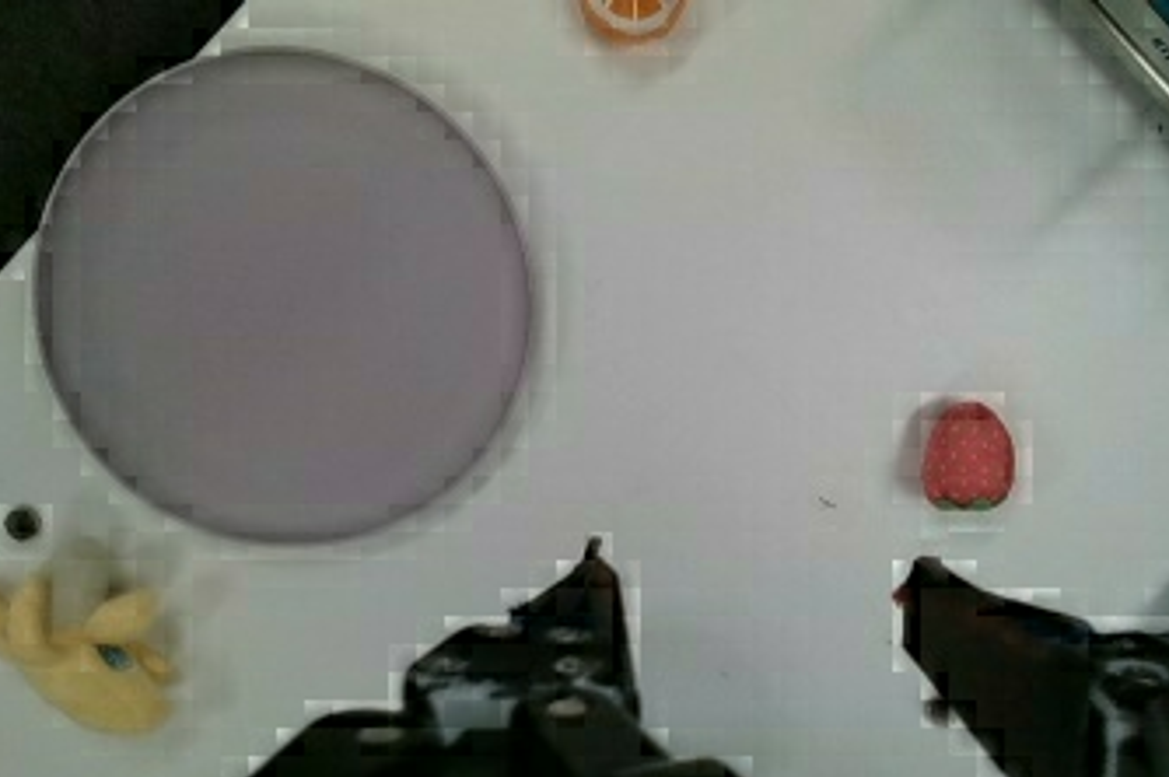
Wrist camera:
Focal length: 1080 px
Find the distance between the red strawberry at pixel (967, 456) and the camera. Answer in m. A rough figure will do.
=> Around 0.54m.
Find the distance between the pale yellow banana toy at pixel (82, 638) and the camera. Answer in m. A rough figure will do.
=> Around 0.53m.
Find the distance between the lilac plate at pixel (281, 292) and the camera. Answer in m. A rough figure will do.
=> Around 0.53m.
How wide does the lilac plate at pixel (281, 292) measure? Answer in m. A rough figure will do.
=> Around 0.24m.
